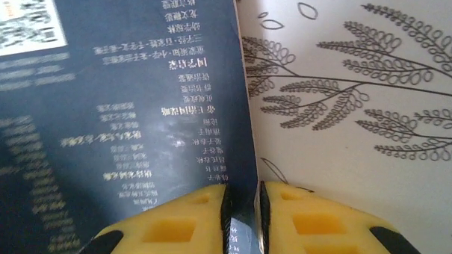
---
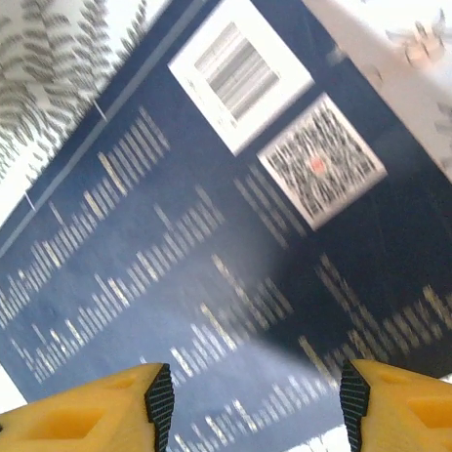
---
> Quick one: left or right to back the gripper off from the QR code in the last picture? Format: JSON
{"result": "left"}
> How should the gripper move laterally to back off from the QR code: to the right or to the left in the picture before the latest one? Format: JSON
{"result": "right"}
